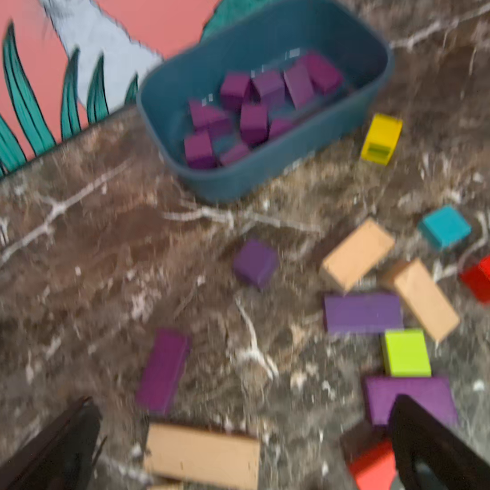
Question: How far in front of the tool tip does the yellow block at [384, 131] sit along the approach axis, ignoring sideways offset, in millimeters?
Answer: 250

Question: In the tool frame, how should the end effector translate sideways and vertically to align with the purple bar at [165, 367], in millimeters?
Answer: left: 65, down: 116

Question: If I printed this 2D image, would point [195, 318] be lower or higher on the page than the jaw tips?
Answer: higher

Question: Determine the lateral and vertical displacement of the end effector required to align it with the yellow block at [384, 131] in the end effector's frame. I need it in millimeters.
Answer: right: 142, up: 44

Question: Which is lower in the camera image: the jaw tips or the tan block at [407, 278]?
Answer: the jaw tips

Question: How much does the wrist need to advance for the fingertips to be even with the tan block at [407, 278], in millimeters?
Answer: 145

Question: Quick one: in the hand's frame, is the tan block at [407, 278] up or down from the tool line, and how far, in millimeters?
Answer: down: 49

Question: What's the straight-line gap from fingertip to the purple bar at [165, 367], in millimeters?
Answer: 179

